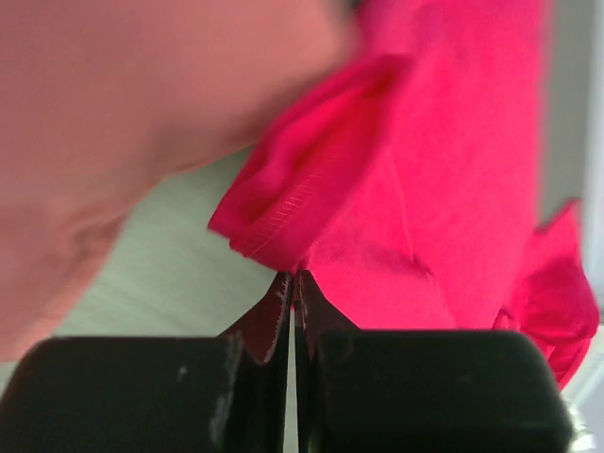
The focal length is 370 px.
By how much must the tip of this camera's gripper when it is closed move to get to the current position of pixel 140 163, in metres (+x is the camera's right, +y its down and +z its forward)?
(-0.057, -0.042, -0.013)

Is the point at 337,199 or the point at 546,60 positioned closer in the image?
the point at 337,199

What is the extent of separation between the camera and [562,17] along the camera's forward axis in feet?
1.114

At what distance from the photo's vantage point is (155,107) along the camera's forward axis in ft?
0.416

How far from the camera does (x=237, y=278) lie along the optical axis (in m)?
0.256

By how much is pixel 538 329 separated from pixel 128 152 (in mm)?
470

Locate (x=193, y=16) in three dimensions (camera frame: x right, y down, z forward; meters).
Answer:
(-0.036, -0.070, 0.120)

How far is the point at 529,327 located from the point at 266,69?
0.435 m

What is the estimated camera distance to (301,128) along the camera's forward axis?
15.4 cm

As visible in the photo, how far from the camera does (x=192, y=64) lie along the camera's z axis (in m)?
0.126

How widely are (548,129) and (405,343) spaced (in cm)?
47.9

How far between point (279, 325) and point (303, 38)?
0.113m

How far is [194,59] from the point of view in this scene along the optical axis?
125 mm

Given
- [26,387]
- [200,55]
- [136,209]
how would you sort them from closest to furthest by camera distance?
[26,387] → [200,55] → [136,209]

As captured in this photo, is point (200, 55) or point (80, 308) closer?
point (200, 55)

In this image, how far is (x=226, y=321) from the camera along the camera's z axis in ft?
0.872

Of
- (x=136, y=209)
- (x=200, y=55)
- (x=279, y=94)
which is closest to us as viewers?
(x=200, y=55)

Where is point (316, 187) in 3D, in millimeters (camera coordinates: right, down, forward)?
(5, -16, 143)

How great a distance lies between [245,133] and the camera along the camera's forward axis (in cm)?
15.4

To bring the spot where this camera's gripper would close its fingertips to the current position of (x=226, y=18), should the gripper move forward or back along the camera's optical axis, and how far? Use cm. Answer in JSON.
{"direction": "back", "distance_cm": 2.3}

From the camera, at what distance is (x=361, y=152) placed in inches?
5.81

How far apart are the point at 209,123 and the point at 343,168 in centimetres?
5.4

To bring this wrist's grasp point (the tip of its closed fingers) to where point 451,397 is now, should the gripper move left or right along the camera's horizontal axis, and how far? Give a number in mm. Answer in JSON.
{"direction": "right", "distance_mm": 16}

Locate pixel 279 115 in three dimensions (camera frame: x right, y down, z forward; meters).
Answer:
(-0.010, -0.047, 0.156)

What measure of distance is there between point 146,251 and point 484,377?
207 millimetres

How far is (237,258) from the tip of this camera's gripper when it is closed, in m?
0.107

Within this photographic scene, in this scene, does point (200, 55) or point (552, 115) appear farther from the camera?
point (552, 115)
